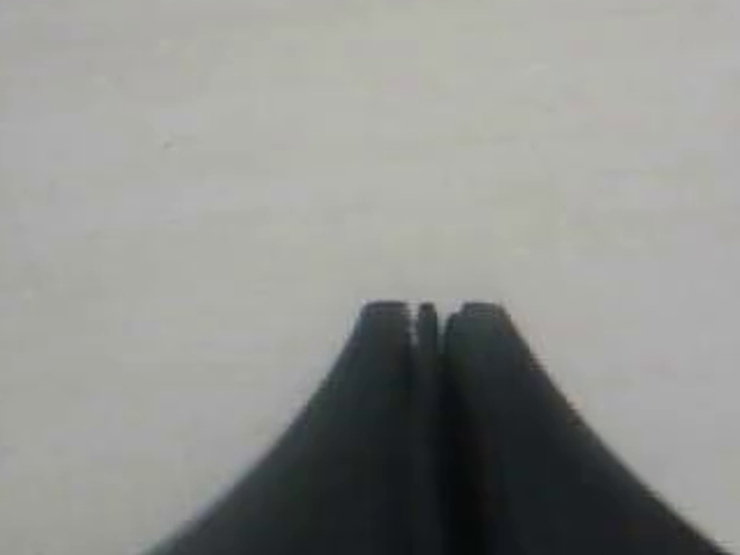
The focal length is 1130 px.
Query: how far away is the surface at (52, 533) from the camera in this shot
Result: 346 mm
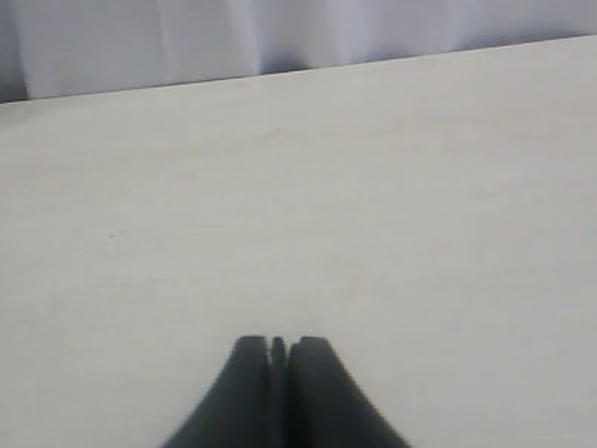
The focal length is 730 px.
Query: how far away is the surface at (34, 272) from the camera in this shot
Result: 458 mm
